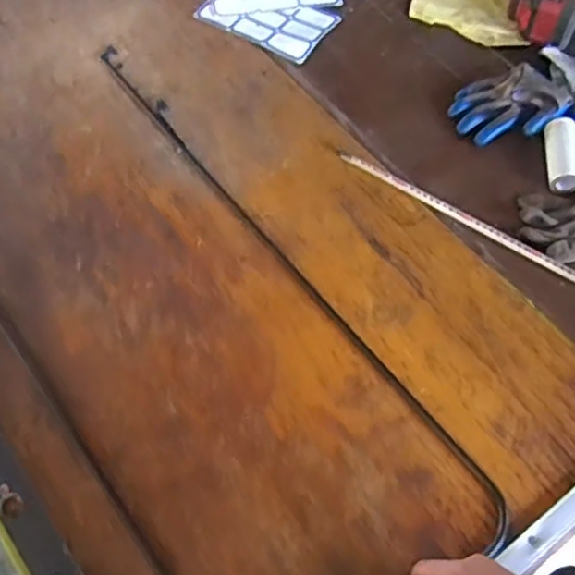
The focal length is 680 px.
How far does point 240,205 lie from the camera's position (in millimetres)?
921

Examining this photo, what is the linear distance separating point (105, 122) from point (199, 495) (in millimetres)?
557

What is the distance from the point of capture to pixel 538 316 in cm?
81.5

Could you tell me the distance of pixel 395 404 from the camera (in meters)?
0.77

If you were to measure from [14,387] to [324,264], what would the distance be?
0.40 m

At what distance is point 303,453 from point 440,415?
161 millimetres

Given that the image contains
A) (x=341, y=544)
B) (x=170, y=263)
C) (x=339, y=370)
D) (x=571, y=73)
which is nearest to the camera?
(x=341, y=544)

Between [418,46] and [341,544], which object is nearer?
[341,544]

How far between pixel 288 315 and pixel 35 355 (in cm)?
31.3

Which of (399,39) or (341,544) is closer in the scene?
(341,544)

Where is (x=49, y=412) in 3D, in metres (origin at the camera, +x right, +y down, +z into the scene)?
(-0.278, 0.147, 0.800)

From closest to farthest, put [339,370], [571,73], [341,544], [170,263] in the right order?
1. [341,544]
2. [339,370]
3. [170,263]
4. [571,73]

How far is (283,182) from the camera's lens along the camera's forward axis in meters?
0.94

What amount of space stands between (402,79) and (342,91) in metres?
0.09

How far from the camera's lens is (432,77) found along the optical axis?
1.01 meters

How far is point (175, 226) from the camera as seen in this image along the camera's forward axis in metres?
0.91

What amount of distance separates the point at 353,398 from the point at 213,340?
183 millimetres

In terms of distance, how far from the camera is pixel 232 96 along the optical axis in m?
1.02

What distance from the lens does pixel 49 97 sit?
3.409 feet

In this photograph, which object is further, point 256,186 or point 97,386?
point 256,186

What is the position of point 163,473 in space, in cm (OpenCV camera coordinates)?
(-13.9, 20.9, 76.0)

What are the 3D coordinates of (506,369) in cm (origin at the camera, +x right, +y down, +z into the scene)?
(25.6, 9.6, 78.6)

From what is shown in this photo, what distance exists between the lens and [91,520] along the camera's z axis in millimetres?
735
